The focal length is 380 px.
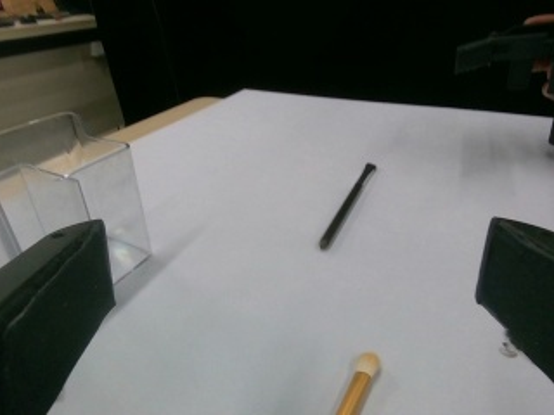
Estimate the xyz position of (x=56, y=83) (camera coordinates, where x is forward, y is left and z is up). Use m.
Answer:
(1.520, 0.928, 0.521)

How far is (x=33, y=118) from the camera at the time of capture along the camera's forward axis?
1467 millimetres

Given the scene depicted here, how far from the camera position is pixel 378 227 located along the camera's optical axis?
0.999 feet

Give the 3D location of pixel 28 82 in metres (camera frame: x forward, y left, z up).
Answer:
(1.415, 0.978, 0.494)

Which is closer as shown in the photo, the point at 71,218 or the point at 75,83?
the point at 71,218

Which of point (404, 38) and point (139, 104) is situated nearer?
point (404, 38)

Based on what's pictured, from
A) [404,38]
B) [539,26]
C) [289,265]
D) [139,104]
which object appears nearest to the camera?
[289,265]

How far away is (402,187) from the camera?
36.2cm

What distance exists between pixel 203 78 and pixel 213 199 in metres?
1.26

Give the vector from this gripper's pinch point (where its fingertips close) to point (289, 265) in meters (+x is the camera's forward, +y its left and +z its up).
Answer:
(0.151, -0.005, -0.033)

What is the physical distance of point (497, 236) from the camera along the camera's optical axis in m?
0.08

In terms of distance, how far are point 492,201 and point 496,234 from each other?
289 mm

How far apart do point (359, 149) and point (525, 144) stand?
0.617 feet

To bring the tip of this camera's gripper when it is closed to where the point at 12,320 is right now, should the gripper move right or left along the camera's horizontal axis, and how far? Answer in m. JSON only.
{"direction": "left", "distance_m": 0.043}

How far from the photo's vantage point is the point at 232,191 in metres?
0.36

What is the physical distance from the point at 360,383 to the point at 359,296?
6.7 cm

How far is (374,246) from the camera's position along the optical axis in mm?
284

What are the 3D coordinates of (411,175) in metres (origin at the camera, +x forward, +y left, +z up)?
(0.382, -0.133, 0.032)

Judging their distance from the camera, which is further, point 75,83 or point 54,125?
point 75,83

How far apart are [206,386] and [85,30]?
1.36 m

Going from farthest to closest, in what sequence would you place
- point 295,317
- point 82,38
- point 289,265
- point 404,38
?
1. point 82,38
2. point 404,38
3. point 289,265
4. point 295,317

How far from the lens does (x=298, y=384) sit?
18.6 centimetres

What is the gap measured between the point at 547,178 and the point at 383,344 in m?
0.28

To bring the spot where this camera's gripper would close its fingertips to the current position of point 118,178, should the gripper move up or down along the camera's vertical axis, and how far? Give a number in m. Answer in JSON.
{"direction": "up", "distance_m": 0.025}

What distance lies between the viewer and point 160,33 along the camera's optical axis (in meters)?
1.43

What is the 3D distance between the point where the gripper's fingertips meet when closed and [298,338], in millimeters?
118

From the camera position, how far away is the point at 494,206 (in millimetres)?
329
